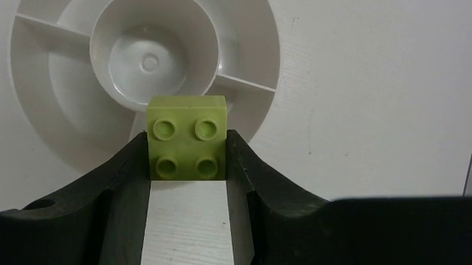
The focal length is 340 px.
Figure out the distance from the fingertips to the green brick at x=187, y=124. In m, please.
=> I estimate 0.022 m.
